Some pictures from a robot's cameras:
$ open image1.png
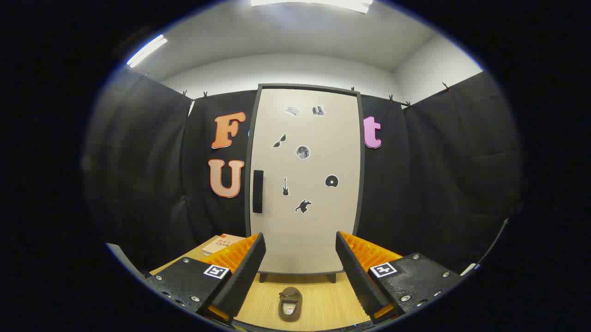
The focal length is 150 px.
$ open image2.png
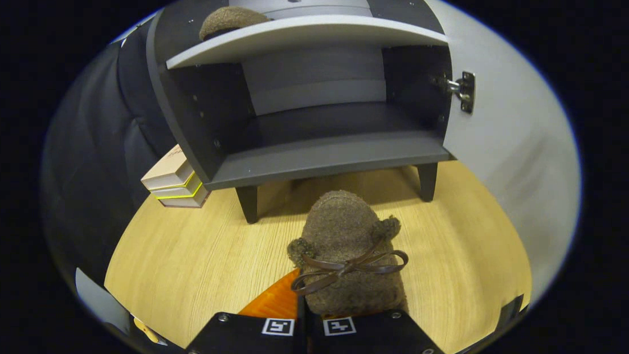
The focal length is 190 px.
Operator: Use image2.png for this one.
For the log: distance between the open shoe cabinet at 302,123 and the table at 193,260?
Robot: 33 cm
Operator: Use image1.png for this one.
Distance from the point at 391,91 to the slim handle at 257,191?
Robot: 165 cm
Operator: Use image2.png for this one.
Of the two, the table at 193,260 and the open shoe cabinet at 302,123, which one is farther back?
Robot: The open shoe cabinet
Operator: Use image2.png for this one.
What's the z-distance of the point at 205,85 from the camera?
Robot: 21 cm
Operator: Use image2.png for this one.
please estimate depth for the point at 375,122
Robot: 29 cm
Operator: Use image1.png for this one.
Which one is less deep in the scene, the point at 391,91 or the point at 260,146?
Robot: The point at 260,146
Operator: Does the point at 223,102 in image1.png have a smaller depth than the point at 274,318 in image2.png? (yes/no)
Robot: No
